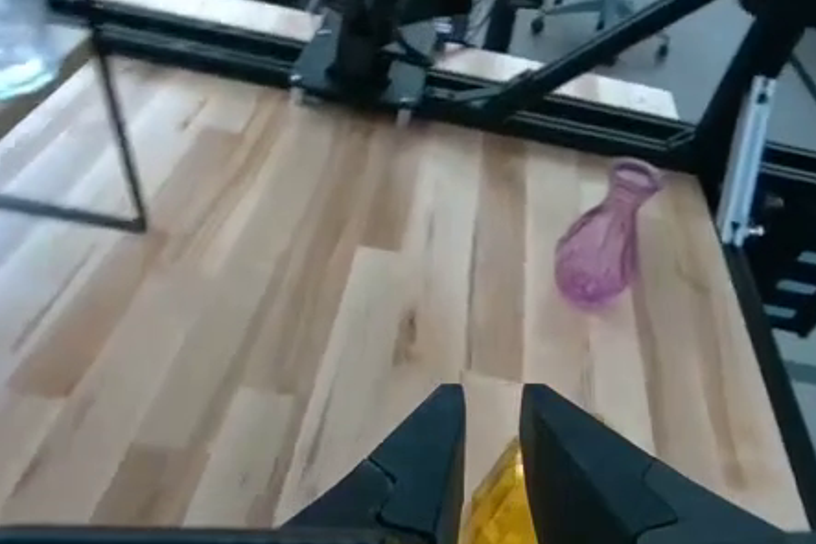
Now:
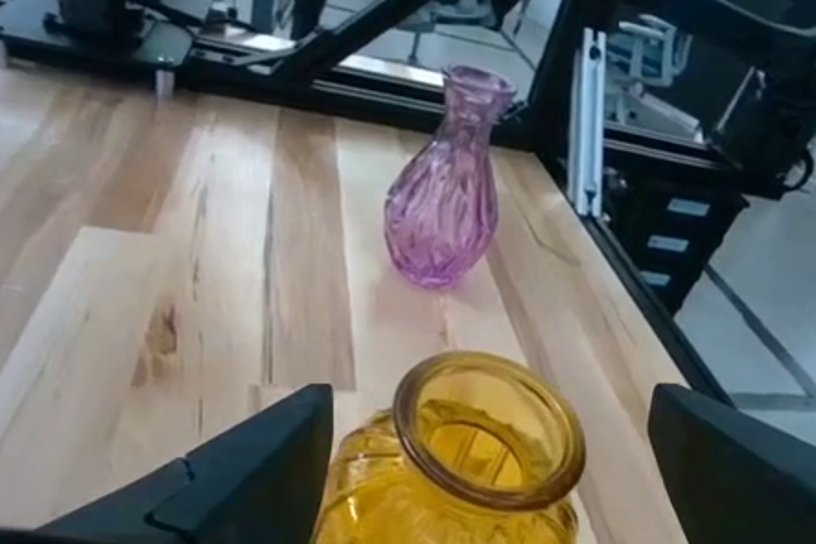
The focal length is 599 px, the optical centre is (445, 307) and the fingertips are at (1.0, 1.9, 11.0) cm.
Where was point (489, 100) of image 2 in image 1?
[641, 192]
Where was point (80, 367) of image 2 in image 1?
[365, 350]
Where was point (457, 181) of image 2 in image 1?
[611, 237]
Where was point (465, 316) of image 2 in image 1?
[604, 332]
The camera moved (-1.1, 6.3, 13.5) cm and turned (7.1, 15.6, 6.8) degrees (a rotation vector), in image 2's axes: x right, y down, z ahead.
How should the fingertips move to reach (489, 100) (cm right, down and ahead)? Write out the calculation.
Match in image 1: (641, 192)
Lens distortion: small
With the camera's turn undone = (641, 192) rotated by (-7.1, -15.6, -6.8) degrees = (460, 260)
Shift in y = 260 - 100 = 160 px
Pixels from centre = 260 - 307 = -47 px
Depth = (focal length × move down - pixels from centre × move ahead) / shift = (599 × 6.3 - (-47) × 13.5) / 160 = (3773.7 - (-634.5)) / 160 = 4408.2 / 160 = 27.6 cm
Right of the camera = (x - centre x) × depth / focal length = (489 - 445) × 27.6 / 599 = 2.0 cm
Down from the camera = (y - centre y) × depth / focal length = (100 - 307) × 27.6 / 599 = -9.5 cm
Offset = (right, down, depth) - fingertips = (2.0, -9.5, 27.6) - (1.0, 1.9, 11.0) = (1.0, -11.4, 16.6) cm
Would the fingertips close on that exact spot? no
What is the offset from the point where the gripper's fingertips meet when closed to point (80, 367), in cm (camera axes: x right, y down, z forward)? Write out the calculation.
Match in image 1: (365, 350)
Lens distortion: small
With the camera's turn undone = (365, 350) rotated by (-7.1, -15.6, -6.8) degrees = (196, 453)
Shift in x = 196 - 80 = 116 px
Pixels from centre = 196 - 445 = -249 px
Depth = (focal length × move right - pixels from centre × move ahead) / shift = (599 × (-1.1) - (-249) × 13.5) / 116 = (-658.9 - (-3361.5)) / 116 = 2702.6 / 116 = 23.3 cm
Right of the camera ≈ -14.4 cm
Down from the camera ≈ 2.4 cm
Offset = (right, down, depth) - fingertips = (-14.4, 2.4, 23.3) - (1.0, 1.9, 11.0) = (-15.4, 0.5, 12.3) cm
Would the fingertips close on that exact spot? no
